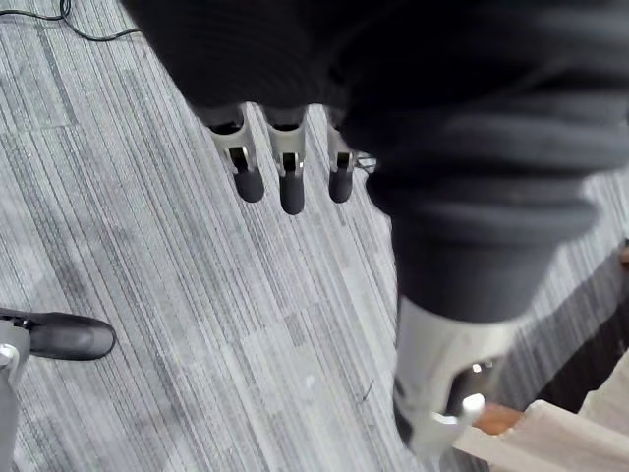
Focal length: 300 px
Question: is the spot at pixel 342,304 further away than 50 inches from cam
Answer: No

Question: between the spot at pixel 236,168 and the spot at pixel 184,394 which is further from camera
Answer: spot at pixel 184,394

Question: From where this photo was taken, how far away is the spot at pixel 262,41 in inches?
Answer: 2.7

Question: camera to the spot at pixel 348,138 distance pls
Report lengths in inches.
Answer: 2.7

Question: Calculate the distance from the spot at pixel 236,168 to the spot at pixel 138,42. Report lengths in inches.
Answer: 26.1

